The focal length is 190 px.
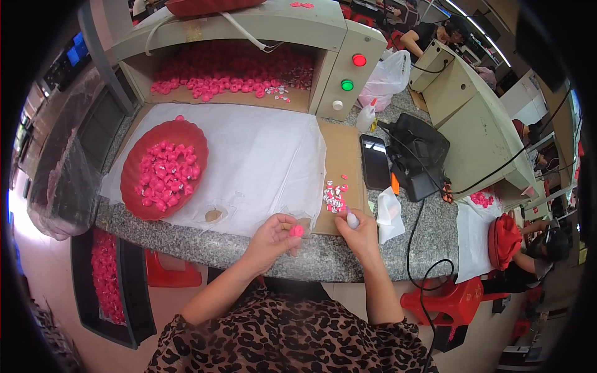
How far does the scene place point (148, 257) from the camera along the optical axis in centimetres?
56.7

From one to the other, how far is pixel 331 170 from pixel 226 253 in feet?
0.97

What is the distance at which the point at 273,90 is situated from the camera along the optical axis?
47.6 centimetres

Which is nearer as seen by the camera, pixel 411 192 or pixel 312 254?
pixel 312 254

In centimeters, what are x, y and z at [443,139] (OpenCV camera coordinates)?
(47.1, -21.0, 48.3)

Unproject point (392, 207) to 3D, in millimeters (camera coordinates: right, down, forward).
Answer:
(227, 14, 441)

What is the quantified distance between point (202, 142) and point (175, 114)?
0.544 feet

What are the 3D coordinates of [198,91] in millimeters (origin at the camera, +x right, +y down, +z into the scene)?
(-300, -322, 425)

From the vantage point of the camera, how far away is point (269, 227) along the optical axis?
13.37 inches

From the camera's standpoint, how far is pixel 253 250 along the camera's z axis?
31.7 cm

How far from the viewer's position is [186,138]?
1.296ft

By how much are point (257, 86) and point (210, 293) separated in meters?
0.53

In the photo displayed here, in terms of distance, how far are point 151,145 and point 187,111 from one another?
14.4cm

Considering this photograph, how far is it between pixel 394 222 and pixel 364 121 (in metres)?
0.28

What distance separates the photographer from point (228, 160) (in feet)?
1.31

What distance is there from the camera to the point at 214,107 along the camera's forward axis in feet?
1.44

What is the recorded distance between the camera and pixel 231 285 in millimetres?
296

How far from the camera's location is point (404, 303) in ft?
3.57

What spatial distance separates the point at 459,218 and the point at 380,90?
1.722ft

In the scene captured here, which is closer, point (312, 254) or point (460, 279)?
point (312, 254)
